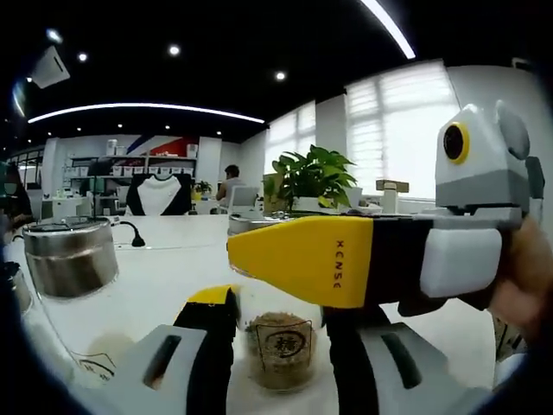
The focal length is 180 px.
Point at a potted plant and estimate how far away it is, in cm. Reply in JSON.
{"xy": [315, 179], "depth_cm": 72.2}
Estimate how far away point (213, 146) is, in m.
4.69
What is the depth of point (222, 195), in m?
2.62
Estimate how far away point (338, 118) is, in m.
2.43
